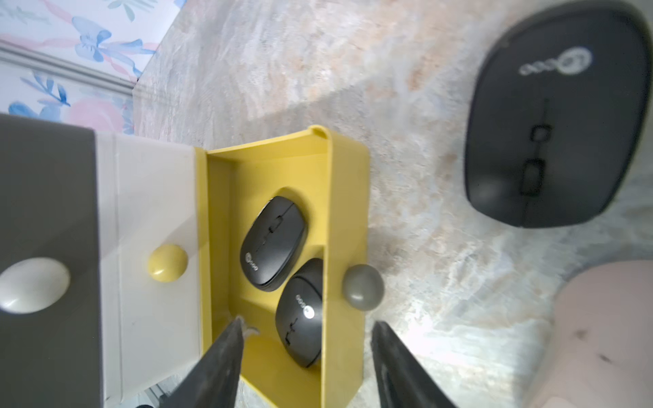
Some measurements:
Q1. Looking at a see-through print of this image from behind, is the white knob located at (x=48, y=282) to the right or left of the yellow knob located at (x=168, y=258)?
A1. right

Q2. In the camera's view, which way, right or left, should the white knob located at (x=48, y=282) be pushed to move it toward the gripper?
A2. right

